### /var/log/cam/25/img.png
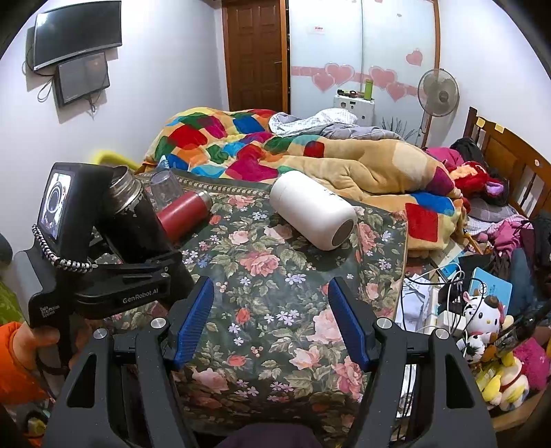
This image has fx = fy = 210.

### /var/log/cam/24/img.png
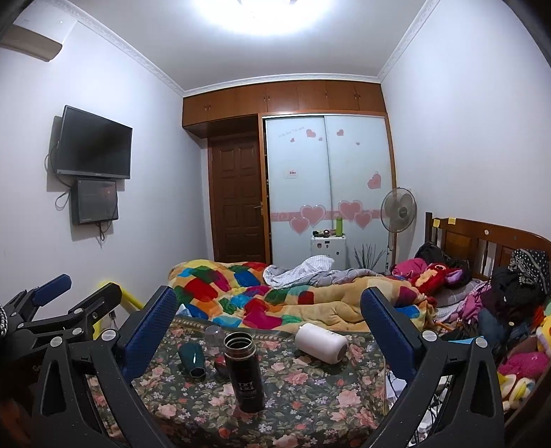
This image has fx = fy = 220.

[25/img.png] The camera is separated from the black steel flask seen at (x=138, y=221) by 16.2 centimetres.
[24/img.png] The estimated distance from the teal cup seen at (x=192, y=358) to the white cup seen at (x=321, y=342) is 33.4 centimetres.
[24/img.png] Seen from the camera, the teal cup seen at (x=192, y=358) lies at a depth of 45.5 centimetres.
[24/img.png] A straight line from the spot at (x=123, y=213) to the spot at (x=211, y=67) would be 174.5 centimetres long.
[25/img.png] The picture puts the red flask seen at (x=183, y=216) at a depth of 35.2 centimetres.
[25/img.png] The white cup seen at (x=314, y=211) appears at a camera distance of 29.8 centimetres.
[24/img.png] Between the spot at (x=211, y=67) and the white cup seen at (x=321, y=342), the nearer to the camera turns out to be the white cup seen at (x=321, y=342).
